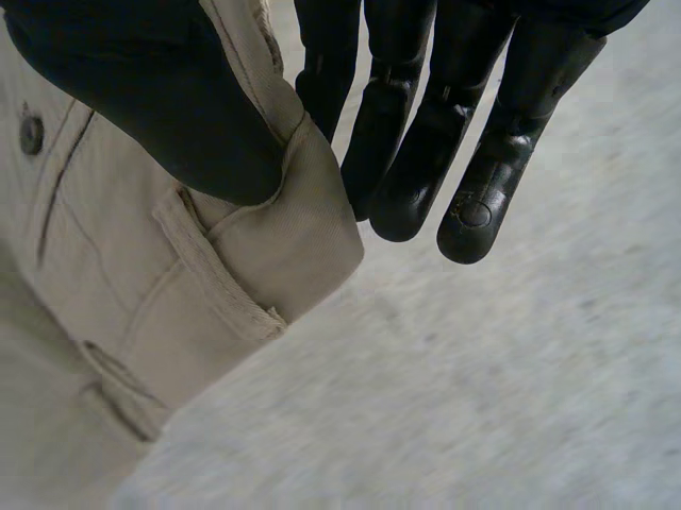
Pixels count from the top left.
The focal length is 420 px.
the spot at (284, 474) depth value: 536 mm
depth of the spot at (393, 394): 571 mm
sensor-to-spot at (365, 285) distance: 594 mm
the spot at (335, 461) depth: 547 mm
camera depth of the spot at (670, 235): 682 mm
depth at the spot at (637, 138): 715 mm
